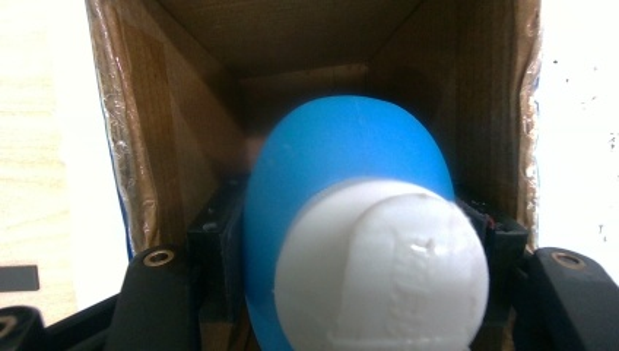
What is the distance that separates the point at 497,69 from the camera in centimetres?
8.2

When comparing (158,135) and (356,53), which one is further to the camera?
(356,53)

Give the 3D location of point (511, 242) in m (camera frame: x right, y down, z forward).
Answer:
(0.043, 0.014, 0.068)

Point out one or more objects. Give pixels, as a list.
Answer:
- white cap [351, 186]

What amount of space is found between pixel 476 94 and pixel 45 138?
298 mm

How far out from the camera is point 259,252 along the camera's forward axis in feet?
0.25

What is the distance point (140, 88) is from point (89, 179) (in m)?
0.21

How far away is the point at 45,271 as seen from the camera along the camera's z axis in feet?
0.84

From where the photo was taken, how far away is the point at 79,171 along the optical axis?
243 mm

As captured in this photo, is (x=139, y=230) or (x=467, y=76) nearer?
(x=139, y=230)

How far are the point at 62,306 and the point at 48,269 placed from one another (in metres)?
0.03

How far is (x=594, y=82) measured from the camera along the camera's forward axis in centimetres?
24.0

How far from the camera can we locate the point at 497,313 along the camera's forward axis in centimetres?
7.5

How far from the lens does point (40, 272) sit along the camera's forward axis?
25.7 cm

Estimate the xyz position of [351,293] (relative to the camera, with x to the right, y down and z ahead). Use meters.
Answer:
(0.007, 0.021, 0.056)

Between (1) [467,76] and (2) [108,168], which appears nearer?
(1) [467,76]

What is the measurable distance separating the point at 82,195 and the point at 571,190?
0.38m

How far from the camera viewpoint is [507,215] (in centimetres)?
7.0
